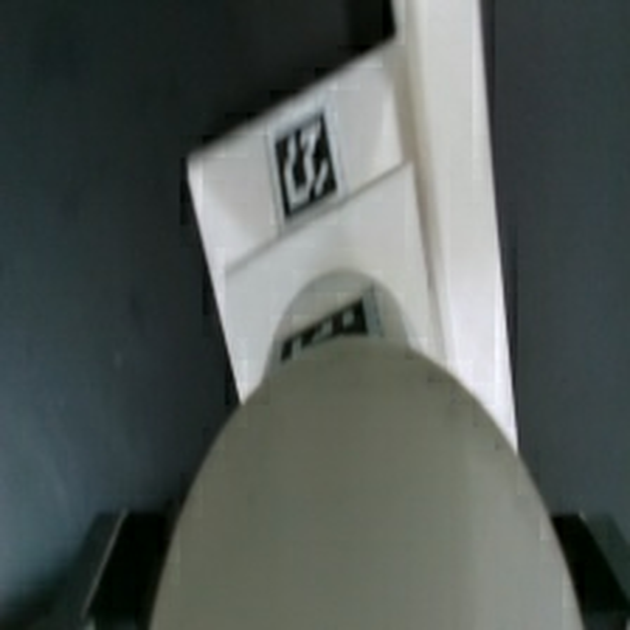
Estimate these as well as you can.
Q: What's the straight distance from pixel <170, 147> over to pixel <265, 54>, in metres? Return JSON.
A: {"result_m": 0.043}
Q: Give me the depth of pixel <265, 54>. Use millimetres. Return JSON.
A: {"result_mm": 171}
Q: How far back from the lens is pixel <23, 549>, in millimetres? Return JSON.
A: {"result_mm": 205}
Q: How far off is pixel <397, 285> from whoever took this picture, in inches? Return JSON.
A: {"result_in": 5.0}
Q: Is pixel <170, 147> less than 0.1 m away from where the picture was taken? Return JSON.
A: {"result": false}
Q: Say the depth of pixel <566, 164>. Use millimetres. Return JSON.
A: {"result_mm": 191}
